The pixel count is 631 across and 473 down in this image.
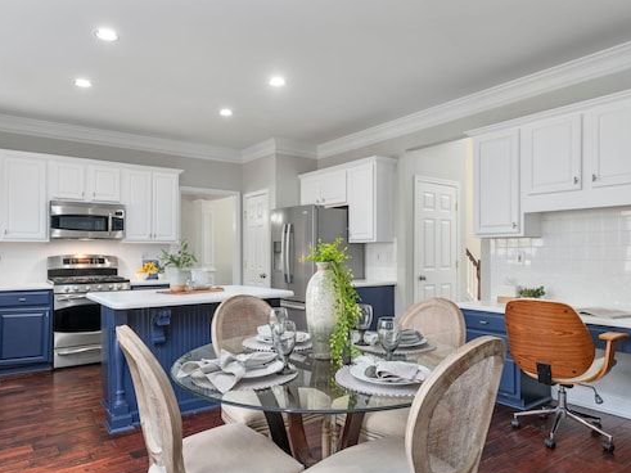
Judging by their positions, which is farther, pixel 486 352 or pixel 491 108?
pixel 491 108

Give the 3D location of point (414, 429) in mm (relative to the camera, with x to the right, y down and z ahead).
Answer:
(255, 500, 1168)

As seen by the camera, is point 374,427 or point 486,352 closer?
point 486,352

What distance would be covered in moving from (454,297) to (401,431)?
12.4 feet

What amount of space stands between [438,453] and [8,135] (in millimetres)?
5293

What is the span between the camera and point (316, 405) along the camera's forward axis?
139 centimetres

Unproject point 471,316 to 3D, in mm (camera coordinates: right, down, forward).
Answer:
(1236, 642, 3639)

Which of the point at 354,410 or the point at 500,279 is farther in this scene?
the point at 500,279

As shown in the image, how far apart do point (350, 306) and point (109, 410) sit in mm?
2082

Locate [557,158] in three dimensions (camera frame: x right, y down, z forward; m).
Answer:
(1.75, -0.56, 3.37)

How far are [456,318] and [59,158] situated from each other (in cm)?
440

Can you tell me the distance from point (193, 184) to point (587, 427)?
4946 mm

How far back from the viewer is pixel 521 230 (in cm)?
361

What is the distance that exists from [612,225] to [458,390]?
9.22 ft

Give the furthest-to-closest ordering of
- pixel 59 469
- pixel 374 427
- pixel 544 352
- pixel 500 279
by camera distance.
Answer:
1. pixel 500 279
2. pixel 544 352
3. pixel 59 469
4. pixel 374 427

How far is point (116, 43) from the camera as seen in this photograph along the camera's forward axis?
10.3 ft

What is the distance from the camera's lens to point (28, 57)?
131 inches

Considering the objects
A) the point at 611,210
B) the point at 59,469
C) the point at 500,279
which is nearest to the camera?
the point at 59,469

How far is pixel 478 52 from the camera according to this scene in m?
3.34

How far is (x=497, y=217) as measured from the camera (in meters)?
3.74

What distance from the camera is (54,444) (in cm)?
273

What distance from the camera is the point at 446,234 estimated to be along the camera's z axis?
539 centimetres

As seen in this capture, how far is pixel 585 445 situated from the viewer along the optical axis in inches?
110
